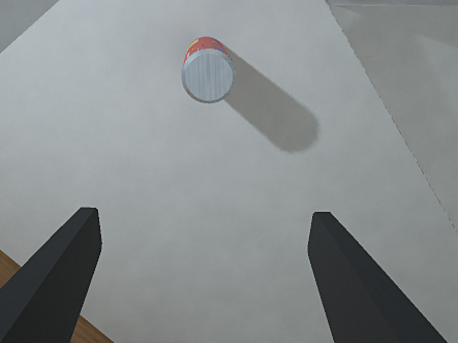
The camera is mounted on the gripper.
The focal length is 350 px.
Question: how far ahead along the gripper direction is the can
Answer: Estimated 235 millimetres.

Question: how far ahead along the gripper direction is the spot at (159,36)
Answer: Estimated 368 millimetres.

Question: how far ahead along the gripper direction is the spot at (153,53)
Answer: Estimated 367 millimetres.

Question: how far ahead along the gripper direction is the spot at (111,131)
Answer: Estimated 363 millimetres.

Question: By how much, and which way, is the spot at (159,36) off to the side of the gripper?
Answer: Probably 63 millimetres left.

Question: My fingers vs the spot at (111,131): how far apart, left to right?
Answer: From here, 137 millimetres left.

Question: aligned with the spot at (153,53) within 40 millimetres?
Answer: nope

